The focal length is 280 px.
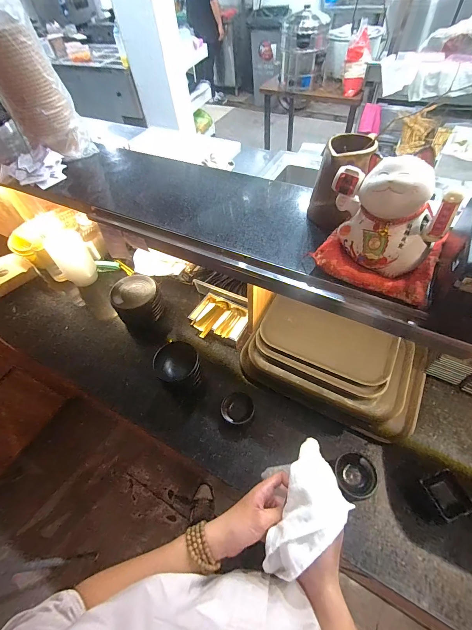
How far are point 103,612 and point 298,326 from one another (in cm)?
66.4

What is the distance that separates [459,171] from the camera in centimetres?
170.1

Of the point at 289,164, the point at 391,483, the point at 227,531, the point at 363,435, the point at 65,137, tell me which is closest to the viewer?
the point at 227,531

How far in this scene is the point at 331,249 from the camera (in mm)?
531

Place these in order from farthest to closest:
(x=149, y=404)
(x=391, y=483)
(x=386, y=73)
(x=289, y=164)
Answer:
1. (x=386, y=73)
2. (x=289, y=164)
3. (x=149, y=404)
4. (x=391, y=483)

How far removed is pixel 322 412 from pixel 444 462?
0.882ft

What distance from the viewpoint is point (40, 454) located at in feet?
5.316

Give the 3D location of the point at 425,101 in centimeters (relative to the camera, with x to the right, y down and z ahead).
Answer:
(126.0, -141.5, 189.7)

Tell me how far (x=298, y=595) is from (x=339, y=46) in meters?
2.928

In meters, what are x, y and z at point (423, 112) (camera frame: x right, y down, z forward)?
(1.280, -1.384, 1.951)

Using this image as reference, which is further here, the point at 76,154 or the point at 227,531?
the point at 76,154

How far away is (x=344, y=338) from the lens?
0.768 meters

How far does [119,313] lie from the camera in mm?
856

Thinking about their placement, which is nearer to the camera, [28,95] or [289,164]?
[28,95]

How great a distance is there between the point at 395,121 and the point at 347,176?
2.140 m

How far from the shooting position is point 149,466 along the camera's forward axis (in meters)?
1.436

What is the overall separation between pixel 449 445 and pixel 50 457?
194.7 centimetres

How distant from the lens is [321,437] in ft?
2.202

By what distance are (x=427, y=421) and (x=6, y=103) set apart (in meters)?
1.325

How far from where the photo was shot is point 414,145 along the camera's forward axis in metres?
1.884

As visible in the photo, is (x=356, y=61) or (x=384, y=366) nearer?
(x=384, y=366)

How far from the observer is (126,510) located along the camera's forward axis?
1336mm

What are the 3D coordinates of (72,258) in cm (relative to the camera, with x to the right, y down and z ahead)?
(-54.8, -19.0, 95.7)
